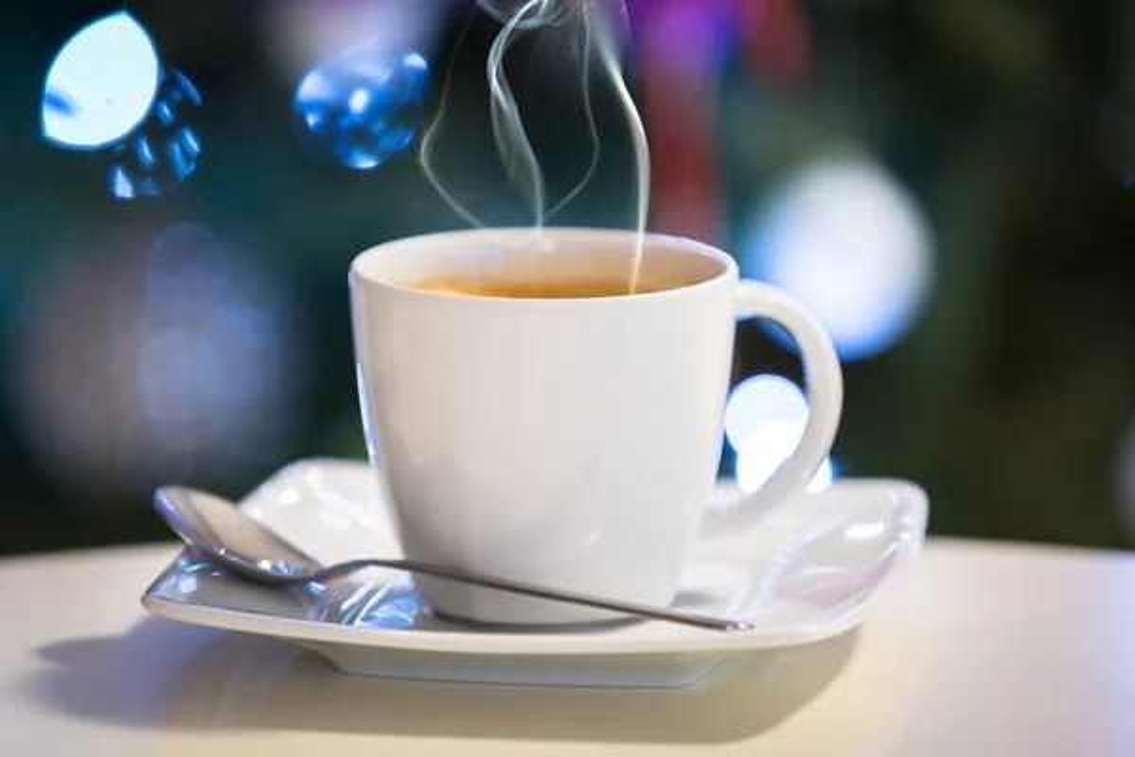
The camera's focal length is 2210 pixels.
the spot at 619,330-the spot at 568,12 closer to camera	The spot at 619,330
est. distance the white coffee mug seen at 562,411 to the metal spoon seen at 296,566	6.9cm
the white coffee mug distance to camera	43.5cm
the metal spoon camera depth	45.9cm
